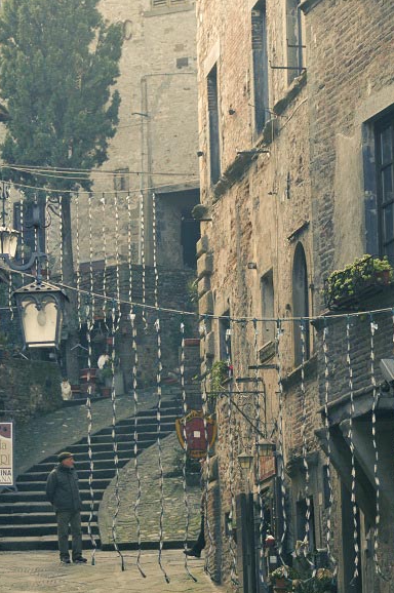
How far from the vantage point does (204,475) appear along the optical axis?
26462 mm

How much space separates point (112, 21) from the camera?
44.4m

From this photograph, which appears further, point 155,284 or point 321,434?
point 155,284

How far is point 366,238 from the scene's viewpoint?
16155mm

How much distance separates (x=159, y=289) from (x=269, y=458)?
20.3 m

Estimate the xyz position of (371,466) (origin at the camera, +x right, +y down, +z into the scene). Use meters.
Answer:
(1.74, 1.69, 16.05)

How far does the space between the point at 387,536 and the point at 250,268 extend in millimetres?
7374

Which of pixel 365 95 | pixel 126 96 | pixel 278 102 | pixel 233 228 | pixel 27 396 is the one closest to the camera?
pixel 365 95

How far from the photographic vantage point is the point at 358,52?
645 inches

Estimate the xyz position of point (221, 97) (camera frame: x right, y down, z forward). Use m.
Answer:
(0.38, -3.11, 25.28)

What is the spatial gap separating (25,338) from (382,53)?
14.7ft

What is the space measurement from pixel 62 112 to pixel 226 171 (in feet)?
55.2

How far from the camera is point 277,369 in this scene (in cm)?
2096

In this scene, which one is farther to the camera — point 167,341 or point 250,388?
point 167,341

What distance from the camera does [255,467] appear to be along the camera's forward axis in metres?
21.5

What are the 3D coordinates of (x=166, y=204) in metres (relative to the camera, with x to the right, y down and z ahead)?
(-0.80, -2.42, 42.54)

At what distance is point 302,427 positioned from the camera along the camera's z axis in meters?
19.5

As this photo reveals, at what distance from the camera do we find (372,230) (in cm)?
1614

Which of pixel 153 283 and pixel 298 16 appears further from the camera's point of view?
pixel 153 283

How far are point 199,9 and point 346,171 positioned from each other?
1132cm

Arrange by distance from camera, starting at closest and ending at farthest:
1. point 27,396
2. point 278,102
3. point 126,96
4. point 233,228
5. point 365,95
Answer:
point 365,95, point 278,102, point 233,228, point 27,396, point 126,96

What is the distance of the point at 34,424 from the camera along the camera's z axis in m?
35.1

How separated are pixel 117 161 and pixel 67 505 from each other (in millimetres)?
20772
